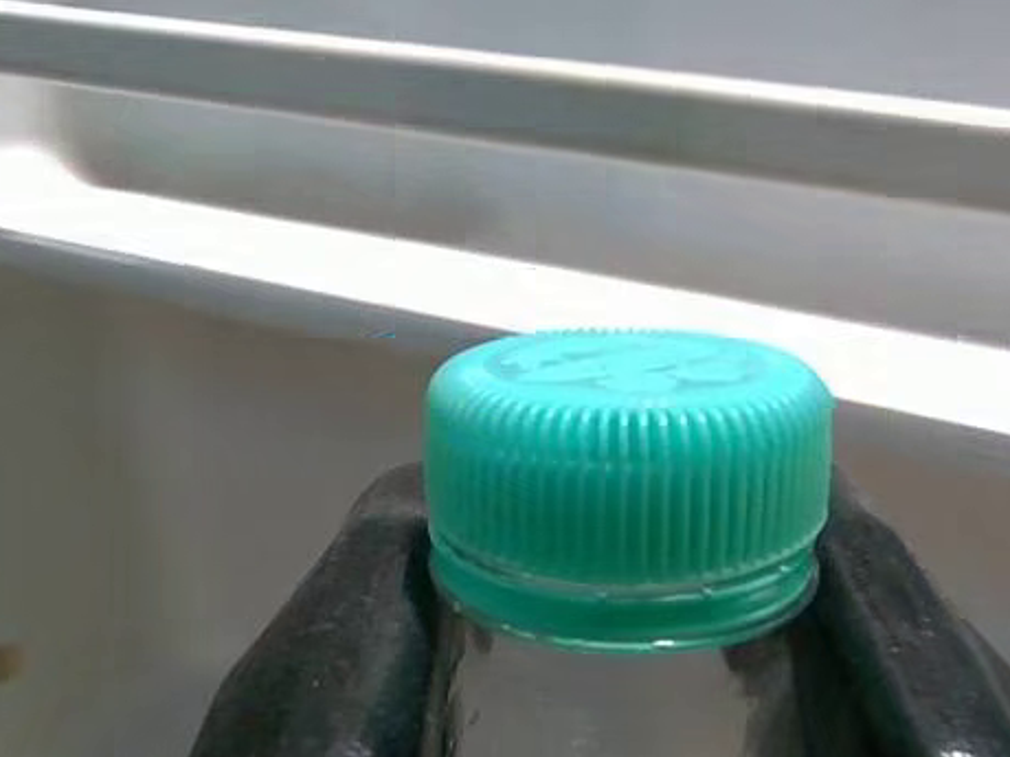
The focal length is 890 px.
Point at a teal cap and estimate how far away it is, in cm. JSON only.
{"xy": [629, 475], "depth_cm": 6.0}
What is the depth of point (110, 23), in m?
0.200
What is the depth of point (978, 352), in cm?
16.6
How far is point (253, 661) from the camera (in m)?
0.066
